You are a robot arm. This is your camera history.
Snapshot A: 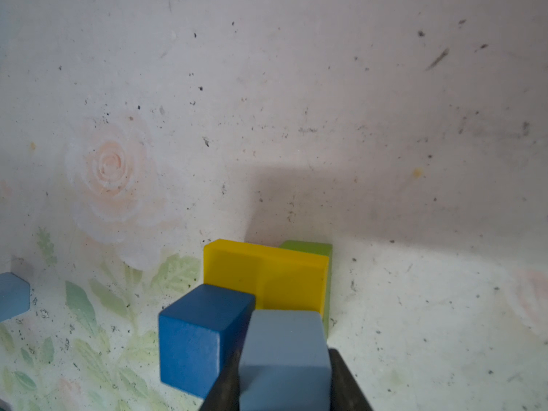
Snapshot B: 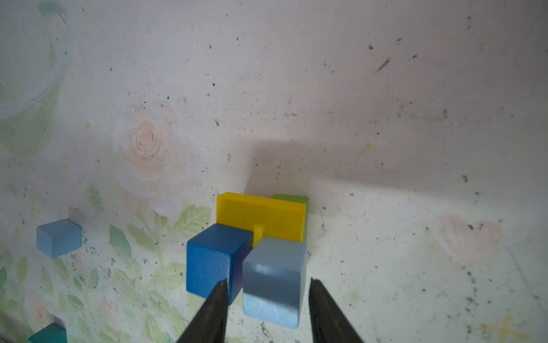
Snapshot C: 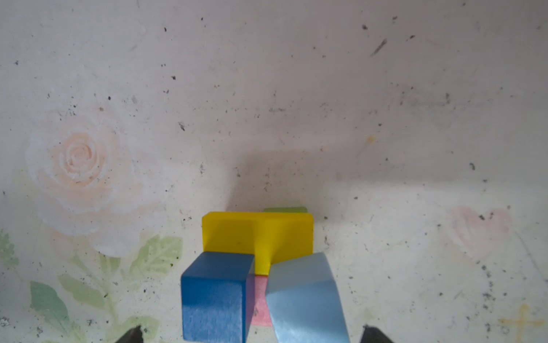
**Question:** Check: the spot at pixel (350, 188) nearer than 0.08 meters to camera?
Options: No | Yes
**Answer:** No

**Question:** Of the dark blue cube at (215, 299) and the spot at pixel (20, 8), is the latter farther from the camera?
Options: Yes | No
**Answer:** Yes

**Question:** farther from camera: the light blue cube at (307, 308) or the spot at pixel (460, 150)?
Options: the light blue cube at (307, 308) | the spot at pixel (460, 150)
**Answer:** the spot at pixel (460, 150)

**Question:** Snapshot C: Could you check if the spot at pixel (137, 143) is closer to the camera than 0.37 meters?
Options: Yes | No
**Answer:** Yes

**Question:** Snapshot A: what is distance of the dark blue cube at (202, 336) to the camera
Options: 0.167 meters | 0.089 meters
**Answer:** 0.089 meters

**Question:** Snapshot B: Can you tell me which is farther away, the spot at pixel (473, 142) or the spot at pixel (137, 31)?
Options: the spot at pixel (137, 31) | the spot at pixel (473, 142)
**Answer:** the spot at pixel (137, 31)

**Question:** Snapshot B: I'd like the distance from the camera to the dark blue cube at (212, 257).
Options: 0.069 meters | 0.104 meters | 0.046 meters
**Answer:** 0.104 meters

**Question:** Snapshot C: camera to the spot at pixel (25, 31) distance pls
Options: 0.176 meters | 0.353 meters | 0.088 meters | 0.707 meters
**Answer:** 0.176 meters

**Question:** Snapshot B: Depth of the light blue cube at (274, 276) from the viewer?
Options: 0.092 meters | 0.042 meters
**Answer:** 0.092 meters

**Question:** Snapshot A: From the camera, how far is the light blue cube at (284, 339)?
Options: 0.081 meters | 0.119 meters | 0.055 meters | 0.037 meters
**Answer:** 0.081 meters

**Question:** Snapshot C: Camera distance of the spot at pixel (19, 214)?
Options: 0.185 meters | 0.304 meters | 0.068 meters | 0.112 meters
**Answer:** 0.185 meters

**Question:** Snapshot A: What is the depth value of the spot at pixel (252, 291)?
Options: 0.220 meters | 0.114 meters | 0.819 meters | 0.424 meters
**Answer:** 0.114 meters

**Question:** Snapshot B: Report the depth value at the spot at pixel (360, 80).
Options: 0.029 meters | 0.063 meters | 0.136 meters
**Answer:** 0.136 meters

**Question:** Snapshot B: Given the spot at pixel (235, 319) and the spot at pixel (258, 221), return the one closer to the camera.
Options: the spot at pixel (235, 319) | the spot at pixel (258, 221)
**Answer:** the spot at pixel (258, 221)

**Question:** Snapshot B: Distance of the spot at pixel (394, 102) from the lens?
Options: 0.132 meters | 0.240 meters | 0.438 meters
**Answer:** 0.132 meters

